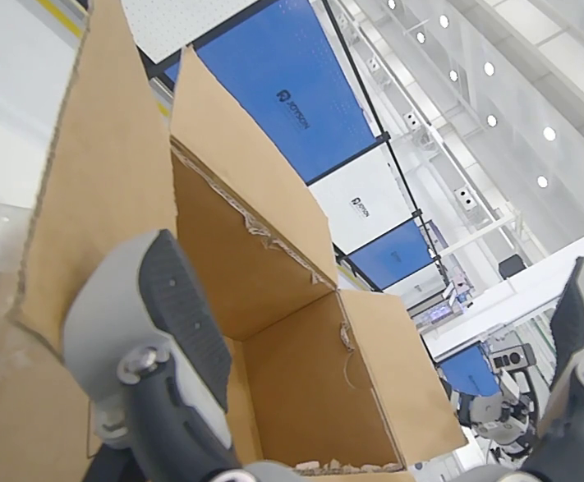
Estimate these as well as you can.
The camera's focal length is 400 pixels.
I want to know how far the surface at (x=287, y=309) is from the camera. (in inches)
20.7 in
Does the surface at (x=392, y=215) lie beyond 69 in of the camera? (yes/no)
yes
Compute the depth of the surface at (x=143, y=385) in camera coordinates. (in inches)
3.1 in
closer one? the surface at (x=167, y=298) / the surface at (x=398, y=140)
the surface at (x=167, y=298)
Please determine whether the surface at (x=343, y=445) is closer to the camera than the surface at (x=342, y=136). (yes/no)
yes
